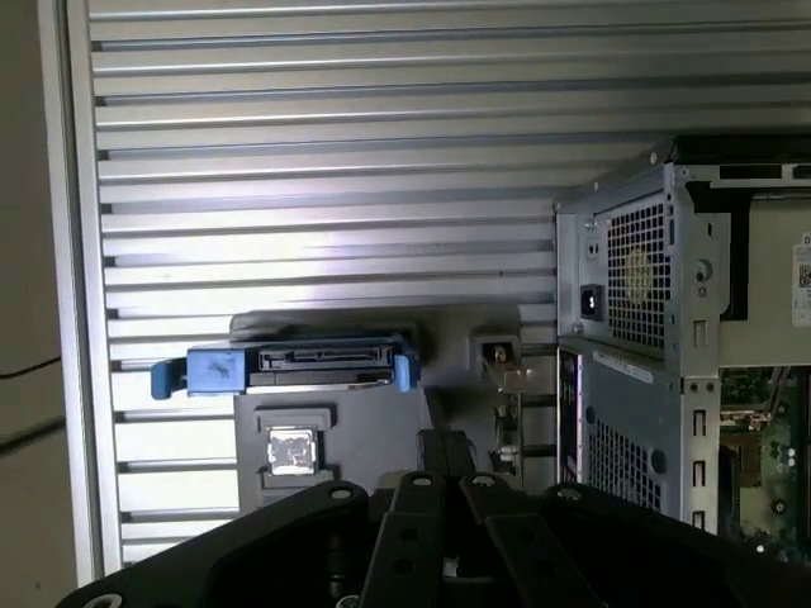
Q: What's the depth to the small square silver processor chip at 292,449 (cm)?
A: Approximately 36.3 cm.
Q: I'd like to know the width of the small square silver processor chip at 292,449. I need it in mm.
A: Roughly 35 mm.
